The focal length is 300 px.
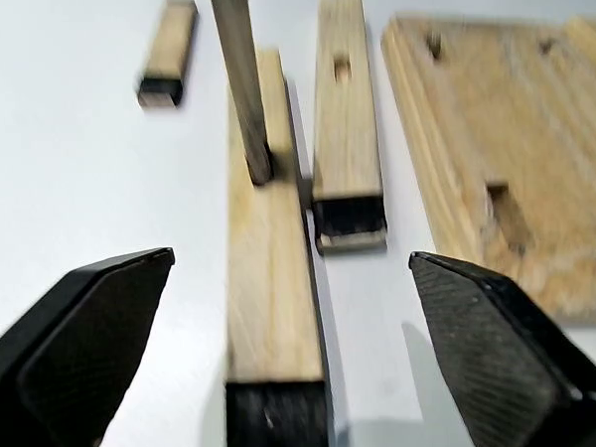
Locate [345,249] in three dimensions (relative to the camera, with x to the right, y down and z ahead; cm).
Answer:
(2.4, 1.4, 15.4)

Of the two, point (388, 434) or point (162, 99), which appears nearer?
point (388, 434)

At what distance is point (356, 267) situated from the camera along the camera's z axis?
0.150 meters

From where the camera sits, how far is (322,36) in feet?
0.720

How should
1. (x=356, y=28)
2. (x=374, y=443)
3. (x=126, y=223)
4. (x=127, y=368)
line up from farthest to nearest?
(x=356, y=28)
(x=126, y=223)
(x=374, y=443)
(x=127, y=368)

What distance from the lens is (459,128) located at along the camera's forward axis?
0.562 feet

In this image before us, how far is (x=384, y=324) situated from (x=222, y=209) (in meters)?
0.101

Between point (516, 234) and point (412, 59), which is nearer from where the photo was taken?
point (516, 234)

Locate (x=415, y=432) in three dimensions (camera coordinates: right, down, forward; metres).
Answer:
(0.047, 0.083, 0.115)

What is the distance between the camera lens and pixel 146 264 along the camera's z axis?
0.083m

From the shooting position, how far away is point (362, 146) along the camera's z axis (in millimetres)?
165

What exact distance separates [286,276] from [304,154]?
90mm

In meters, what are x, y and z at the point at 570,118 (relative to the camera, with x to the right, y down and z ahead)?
(0.163, -0.062, 0.182)

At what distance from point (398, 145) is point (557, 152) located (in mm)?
84

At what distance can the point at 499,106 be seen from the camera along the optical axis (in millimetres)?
183

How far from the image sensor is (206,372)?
0.121 meters

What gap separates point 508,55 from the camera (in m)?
0.214

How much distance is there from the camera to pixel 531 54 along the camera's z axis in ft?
0.711

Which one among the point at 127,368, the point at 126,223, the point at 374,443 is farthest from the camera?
the point at 126,223

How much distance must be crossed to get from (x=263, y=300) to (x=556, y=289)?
0.125m

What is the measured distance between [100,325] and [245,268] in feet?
0.216

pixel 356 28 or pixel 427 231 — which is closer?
pixel 427 231

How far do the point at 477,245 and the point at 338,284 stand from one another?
64 mm
